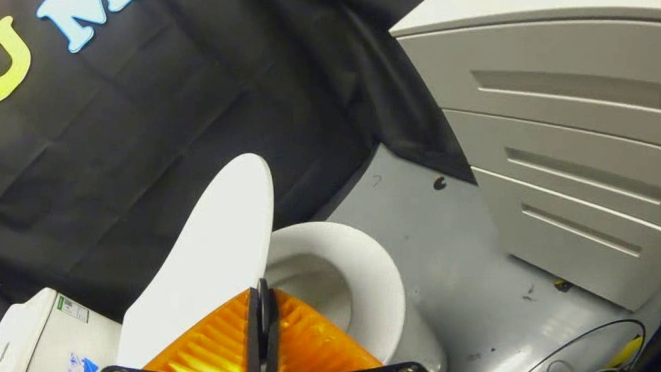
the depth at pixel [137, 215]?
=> 97.2 centimeters
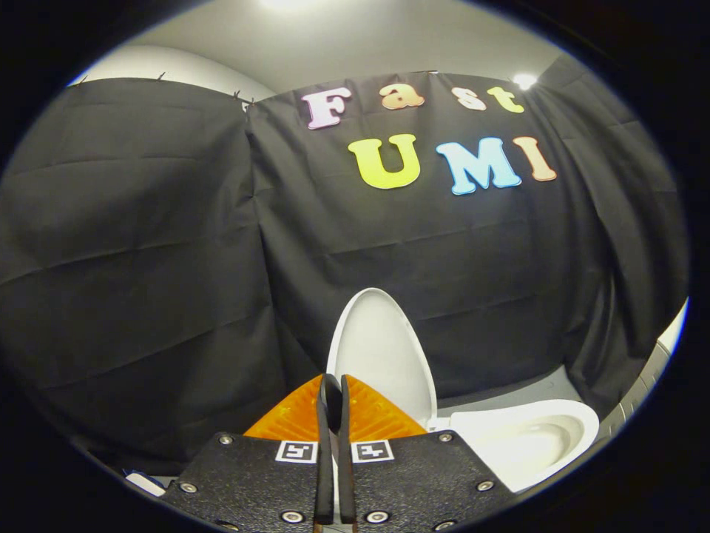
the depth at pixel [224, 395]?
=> 67.6 centimeters
